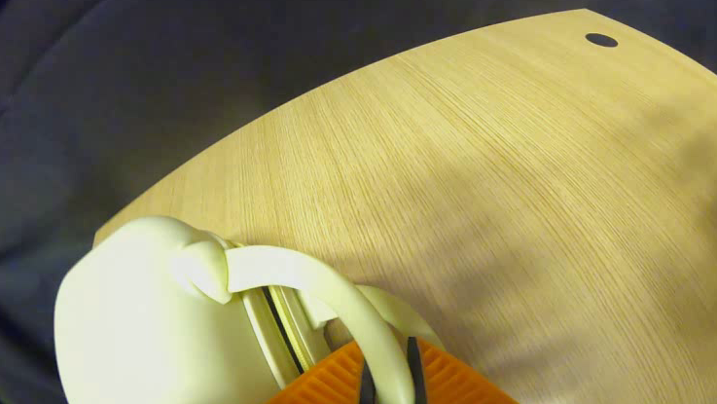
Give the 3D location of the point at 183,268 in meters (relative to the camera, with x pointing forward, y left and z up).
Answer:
(0.134, 0.088, -0.036)

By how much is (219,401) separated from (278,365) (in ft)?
0.126

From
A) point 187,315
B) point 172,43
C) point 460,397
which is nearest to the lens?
point 460,397

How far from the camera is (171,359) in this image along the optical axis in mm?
107

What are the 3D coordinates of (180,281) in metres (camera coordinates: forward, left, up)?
(0.132, 0.089, -0.043)

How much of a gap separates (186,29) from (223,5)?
0.165 feet

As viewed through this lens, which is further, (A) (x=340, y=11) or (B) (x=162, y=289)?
(A) (x=340, y=11)

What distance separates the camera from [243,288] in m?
0.138

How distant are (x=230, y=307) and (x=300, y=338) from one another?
0.040 m

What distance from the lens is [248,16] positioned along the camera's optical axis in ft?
0.898

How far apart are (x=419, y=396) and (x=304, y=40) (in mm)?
394

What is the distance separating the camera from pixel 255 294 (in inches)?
5.95

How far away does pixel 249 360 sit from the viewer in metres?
0.124

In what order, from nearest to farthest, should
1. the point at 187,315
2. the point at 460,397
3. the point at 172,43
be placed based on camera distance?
the point at 460,397
the point at 187,315
the point at 172,43

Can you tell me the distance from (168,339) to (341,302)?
8.8cm

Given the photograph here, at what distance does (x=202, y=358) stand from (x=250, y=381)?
0.025 m

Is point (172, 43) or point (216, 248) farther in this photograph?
point (172, 43)

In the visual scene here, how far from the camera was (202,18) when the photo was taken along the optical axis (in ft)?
0.833

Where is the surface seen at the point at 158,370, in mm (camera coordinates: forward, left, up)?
(102, 97, -86)

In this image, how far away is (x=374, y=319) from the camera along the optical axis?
110 millimetres

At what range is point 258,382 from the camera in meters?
0.119

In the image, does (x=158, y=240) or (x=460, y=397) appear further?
(x=158, y=240)

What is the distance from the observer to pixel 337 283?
4.71 inches
